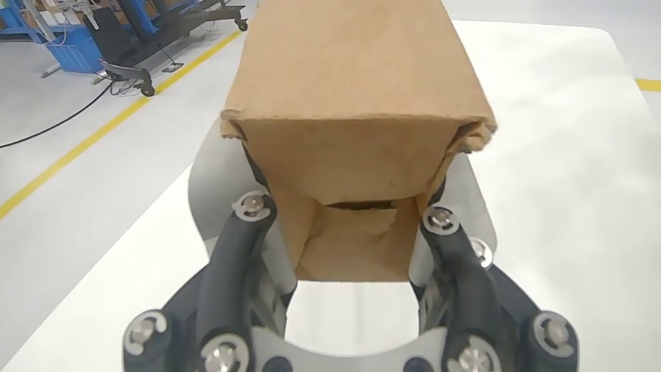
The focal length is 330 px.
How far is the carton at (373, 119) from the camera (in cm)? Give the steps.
Actual size ≈ 6.4 cm
Edge pixels: (265, 174), (474, 70)
Size in the image = √((474 − 265)² + (174 − 70)²) = 233 px
Distance from the camera = focal length × actual size ÷ size in the image = 330 × 6.4 ÷ 233 = 9.1 cm
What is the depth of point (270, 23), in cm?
10.2
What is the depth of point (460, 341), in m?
0.06
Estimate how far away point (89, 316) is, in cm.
30.1
